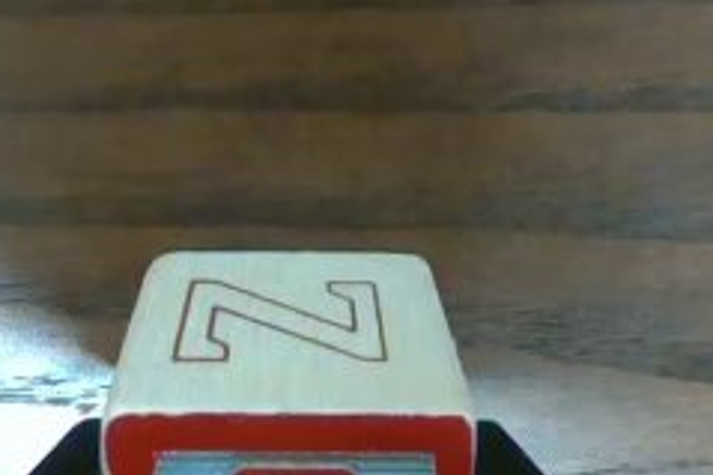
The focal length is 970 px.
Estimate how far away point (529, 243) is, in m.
0.105
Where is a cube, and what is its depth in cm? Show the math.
Location: (287, 452)
Opposite edges: (102, 458), (472, 458)
Span in the image = 472 - 102 = 370 px
True span ~ 2.9 cm
Depth = focal length * true span / span in the image = 970 * 2.9 / 370 = 7.6 cm
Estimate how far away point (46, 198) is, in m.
0.104
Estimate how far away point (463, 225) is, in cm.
10.5
